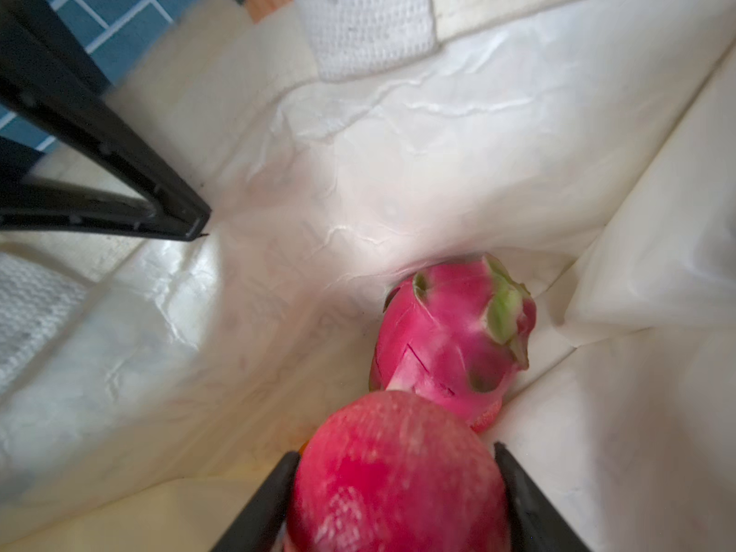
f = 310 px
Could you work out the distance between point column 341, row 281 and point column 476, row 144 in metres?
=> about 0.105 metres
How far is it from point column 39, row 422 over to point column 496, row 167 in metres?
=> about 0.194 metres
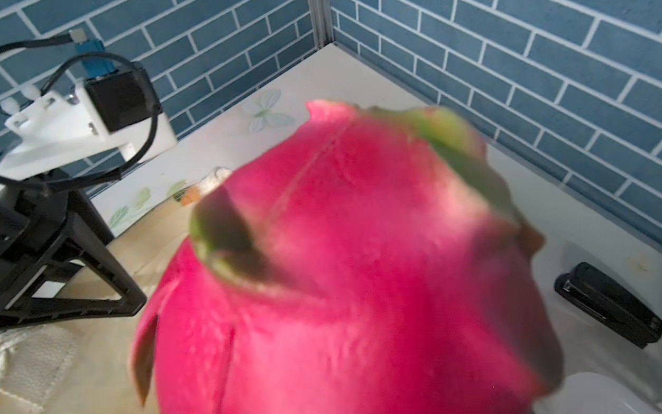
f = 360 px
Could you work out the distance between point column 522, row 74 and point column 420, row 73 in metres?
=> about 0.201 metres
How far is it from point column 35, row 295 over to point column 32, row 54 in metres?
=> about 0.466 metres
